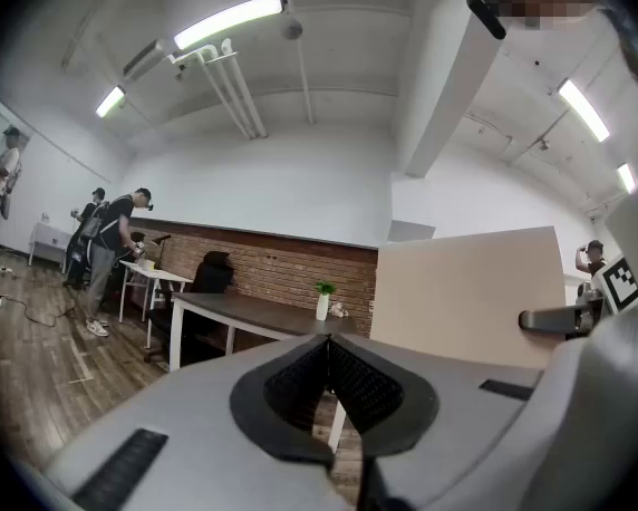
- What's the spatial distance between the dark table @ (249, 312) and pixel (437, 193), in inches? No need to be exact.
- That's roughly 79 inches.
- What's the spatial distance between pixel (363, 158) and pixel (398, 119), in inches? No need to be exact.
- That's roughly 27 inches.
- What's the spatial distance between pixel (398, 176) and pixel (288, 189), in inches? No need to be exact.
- That's roughly 46 inches.
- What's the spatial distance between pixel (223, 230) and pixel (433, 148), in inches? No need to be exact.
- That's roughly 92 inches.
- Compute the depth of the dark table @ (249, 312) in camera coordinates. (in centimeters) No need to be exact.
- The camera is 99 centimeters from the dark table @ (249, 312).
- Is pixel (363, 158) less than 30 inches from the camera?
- no
